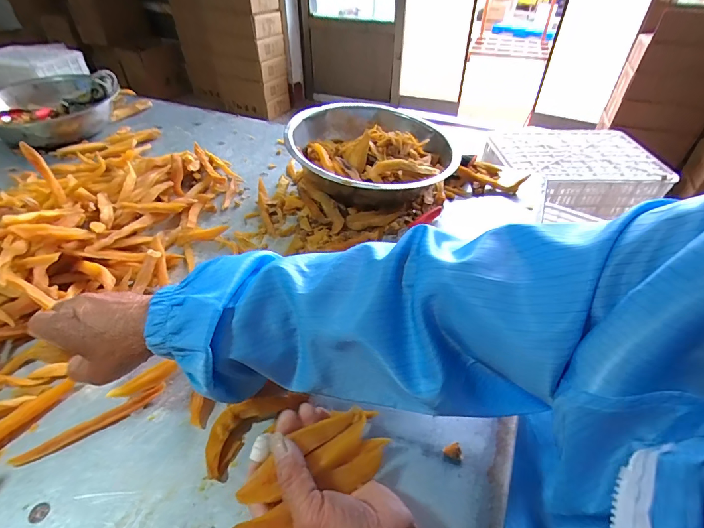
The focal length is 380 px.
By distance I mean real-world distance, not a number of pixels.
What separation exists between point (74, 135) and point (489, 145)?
1154 mm

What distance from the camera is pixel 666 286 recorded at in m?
0.18

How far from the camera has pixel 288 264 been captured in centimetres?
31.9

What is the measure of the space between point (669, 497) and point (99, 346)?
1.245ft

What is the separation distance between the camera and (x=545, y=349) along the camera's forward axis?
22.5 centimetres

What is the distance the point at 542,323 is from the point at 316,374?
184mm

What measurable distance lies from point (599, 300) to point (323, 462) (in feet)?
0.76

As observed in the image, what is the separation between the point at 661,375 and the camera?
19.0 cm

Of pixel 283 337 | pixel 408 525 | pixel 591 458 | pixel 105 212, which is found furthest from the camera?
pixel 105 212

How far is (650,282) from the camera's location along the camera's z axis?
0.613 feet

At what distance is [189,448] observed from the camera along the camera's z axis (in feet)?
1.18

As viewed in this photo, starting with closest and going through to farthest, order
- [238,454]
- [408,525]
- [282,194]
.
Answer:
[408,525] → [238,454] → [282,194]

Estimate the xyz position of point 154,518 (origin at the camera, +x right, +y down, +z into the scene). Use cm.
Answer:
(-16.6, 21.4, 31.7)

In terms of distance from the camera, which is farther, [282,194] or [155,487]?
[282,194]

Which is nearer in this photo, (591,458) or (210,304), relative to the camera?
(591,458)

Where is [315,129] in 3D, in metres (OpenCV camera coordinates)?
(-0.070, -0.260, 0.724)

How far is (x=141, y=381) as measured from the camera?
15.62 inches

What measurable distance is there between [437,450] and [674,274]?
256 mm

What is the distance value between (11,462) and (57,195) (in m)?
0.38

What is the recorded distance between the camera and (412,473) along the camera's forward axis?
0.34 meters

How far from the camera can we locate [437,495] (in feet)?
1.07

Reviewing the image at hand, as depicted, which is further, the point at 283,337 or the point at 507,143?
the point at 507,143

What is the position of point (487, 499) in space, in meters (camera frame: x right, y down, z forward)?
(0.117, 0.203, 0.326)
